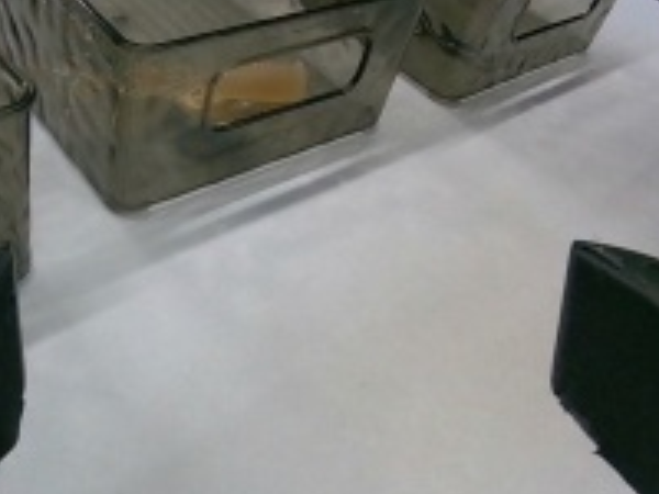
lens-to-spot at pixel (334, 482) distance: 22.0 centimetres
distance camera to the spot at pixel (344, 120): 33.3 centimetres
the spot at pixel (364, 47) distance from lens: 31.4 centimetres
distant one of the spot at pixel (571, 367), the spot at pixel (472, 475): the spot at pixel (472, 475)
